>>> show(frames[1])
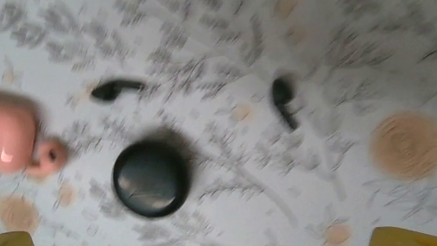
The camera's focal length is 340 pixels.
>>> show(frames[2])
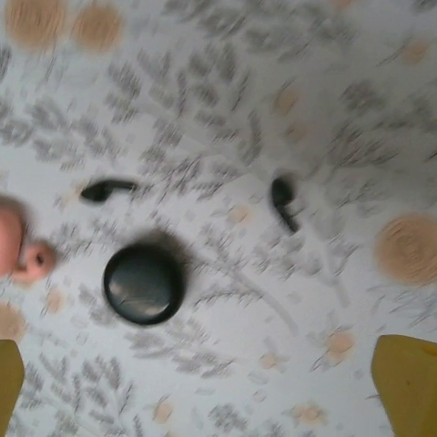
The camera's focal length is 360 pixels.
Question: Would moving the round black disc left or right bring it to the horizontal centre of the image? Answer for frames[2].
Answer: Right.

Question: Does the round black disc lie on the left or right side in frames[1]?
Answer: Left.

